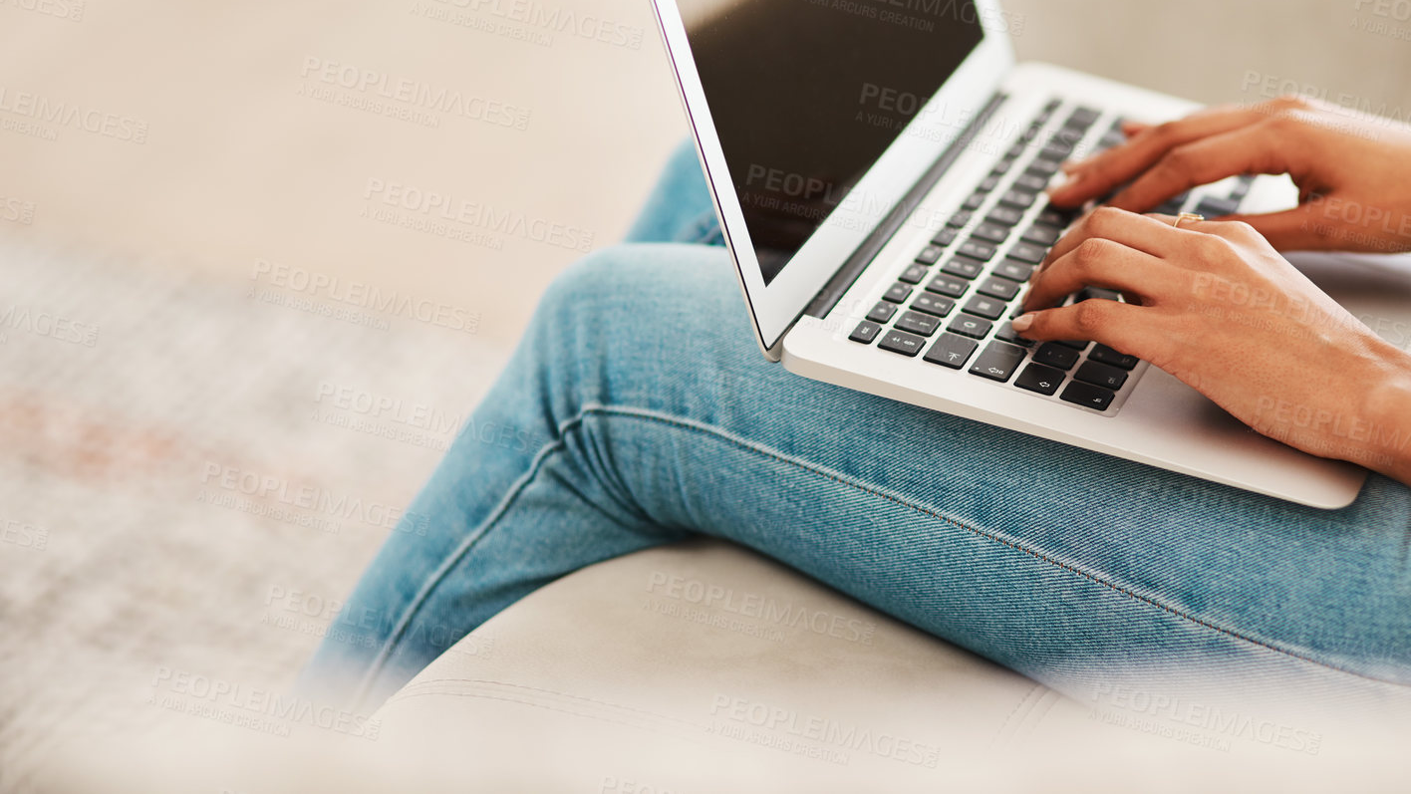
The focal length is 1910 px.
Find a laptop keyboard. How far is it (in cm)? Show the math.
Pixel: (999, 268)
Opposite edges: (941, 365), (1120, 120)
Size in pixels = √((1120 − 941)² + (365 − 120)²) = 303 px
Physical size ≈ 11.6 cm
Distance from the camera = focal length × physical size ÷ size in pixels = 1910 × 11.6 ÷ 303 = 73.1 cm
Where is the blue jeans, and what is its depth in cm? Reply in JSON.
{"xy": [918, 517], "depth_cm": 66.1}
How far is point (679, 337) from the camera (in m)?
0.72
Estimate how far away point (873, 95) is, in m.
0.78
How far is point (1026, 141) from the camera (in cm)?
84.1
